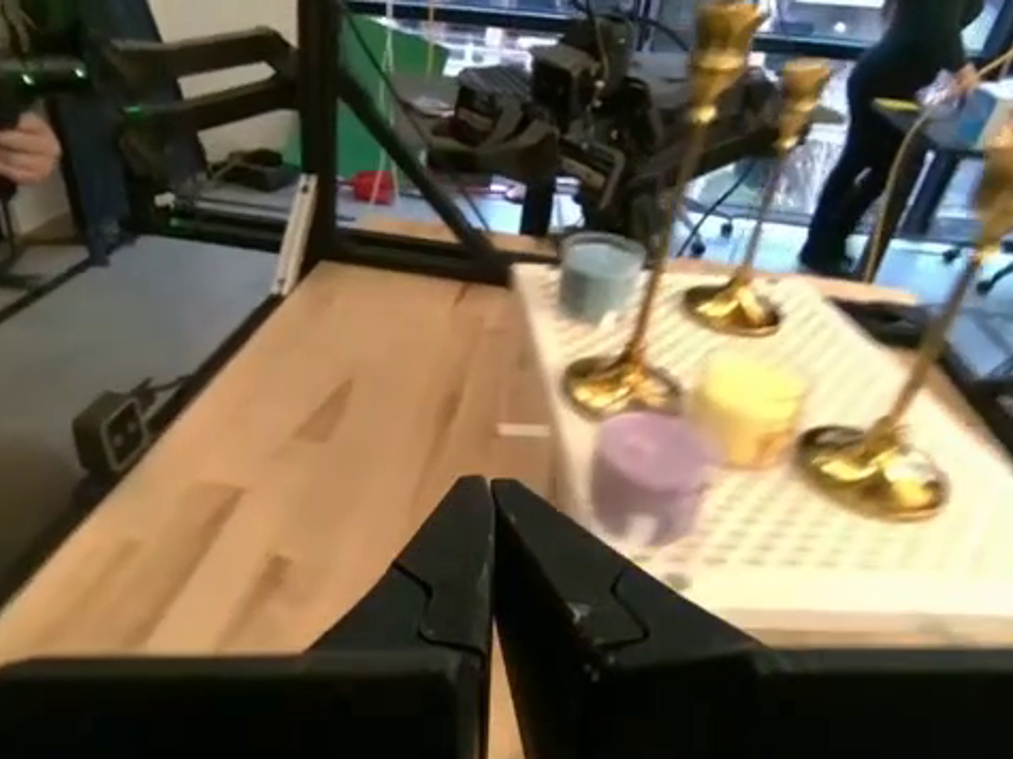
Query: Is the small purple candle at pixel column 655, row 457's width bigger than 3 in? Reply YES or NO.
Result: NO.
